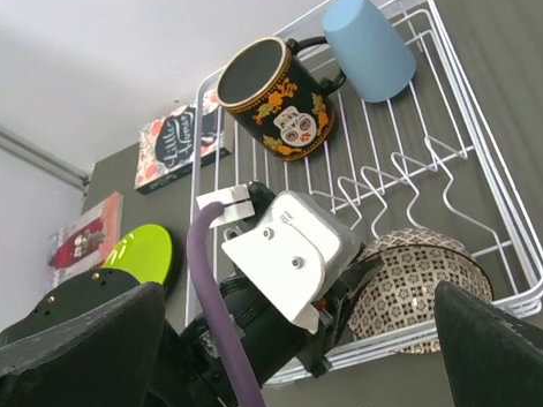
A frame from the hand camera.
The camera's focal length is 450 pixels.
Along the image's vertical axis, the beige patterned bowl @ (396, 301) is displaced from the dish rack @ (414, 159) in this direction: down.
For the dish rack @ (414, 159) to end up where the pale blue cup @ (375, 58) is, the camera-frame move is 43 millimeters to the left, 108 millimeters up and 5 millimeters back.
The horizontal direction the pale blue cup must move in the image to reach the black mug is left.
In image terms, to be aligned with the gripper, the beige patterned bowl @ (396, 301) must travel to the left.
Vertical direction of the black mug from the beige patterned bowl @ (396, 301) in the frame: up
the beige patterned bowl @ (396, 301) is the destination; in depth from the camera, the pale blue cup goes closer
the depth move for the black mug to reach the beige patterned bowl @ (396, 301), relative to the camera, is closer
